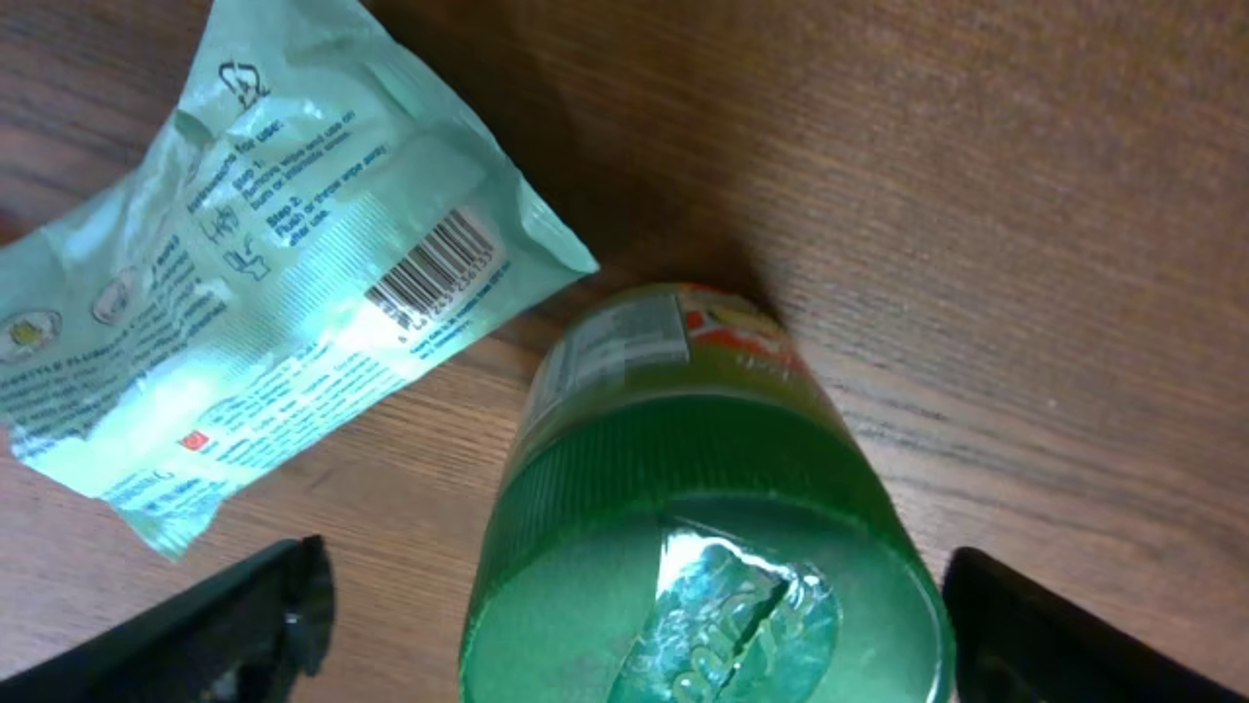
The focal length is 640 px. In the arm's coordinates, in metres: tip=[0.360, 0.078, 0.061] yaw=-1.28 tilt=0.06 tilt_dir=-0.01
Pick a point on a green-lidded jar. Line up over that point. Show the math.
Green-lidded jar: at (705, 575)
Going straight down, the gripper lands at: (617, 582)
Error right in the image ~ 0.010 m
Error up in the image ~ 0.014 m
Image right, in the arm's axes = (cos(yaw), sin(yaw)) = (cos(-1.28), sin(-1.28)) = (0.287, -0.958)
Image up, in the arm's axes = (-sin(yaw), cos(yaw)) = (0.958, 0.287)
Move = error right * image right + error up * image up = 0.010 * (0.287, -0.958) + 0.014 * (0.958, 0.287) = (0.016, -0.006) m
Goal = tip + move = (0.360, 0.078) + (0.016, -0.006) = (0.376, 0.072) m
Length of the move = sqrt(0.016**2 + (-0.006)**2) = 0.017 m
Lined up already (within 0.02 m)? 0.017 < 0.02, so yes
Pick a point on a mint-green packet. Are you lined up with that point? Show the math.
Mint-green packet: at (326, 235)
Going straight down, the gripper lands at: (617, 582)
Error right in the image ~ -0.050 m
Error up in the image ~ 0.044 m
Image right, in the arm's axes = (cos(yaw), sin(yaw)) = (cos(-1.28), sin(-1.28)) = (0.287, -0.958)
Image up, in the arm's axes = (-sin(yaw), cos(yaw)) = (0.958, 0.287)
Move = error right * image right + error up * image up = -0.050 * (0.287, -0.958) + 0.044 * (0.958, 0.287) = (0.028, 0.061) m
Goal = tip + move = (0.360, 0.078) + (0.028, 0.061) = (0.388, 0.139) m
Length of the move = sqrt(0.028**2 + 0.061**2) = 0.067 m
Lined up (within 0.02 m)? 0.067 >= 0.02, so no
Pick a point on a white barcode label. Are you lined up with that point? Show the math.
White barcode label: at (449, 264)
Going straight down, the gripper lands at: (617, 582)
Error right in the image ~ -0.032 m
Error up in the image ~ 0.038 m
Image right, in the arm's axes = (cos(yaw), sin(yaw)) = (cos(-1.28), sin(-1.28)) = (0.287, -0.958)
Image up, in the arm's axes = (-sin(yaw), cos(yaw)) = (0.958, 0.287)
Move = error right * image right + error up * image up = -0.032 * (0.287, -0.958) + 0.038 * (0.958, 0.287) = (0.027, 0.042) m
Goal = tip + move = (0.360, 0.078) + (0.027, 0.042) = (0.387, 0.120) m
Length of the move = sqrt(0.027**2 + 0.042**2) = 0.050 m
Lined up (within 0.02 m)? 0.050 >= 0.02, so no
